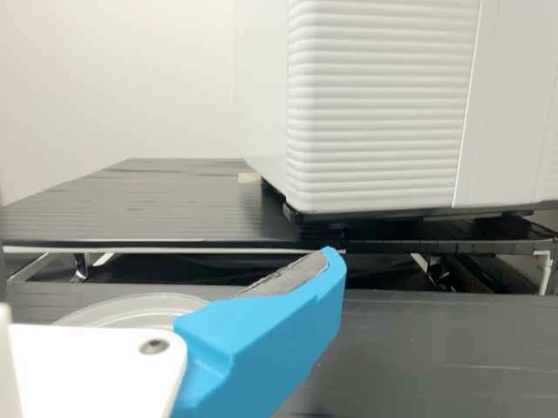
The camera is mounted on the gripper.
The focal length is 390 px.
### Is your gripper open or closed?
I can't tell, because only one blue fingertip is clearly in view.

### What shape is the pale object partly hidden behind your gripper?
Round, with a curved rim

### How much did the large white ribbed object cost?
Can't tell from the photo

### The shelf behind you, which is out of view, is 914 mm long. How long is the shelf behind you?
The shelf behind me is 914 mm long.

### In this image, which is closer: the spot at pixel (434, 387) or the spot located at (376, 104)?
the spot at pixel (434, 387)

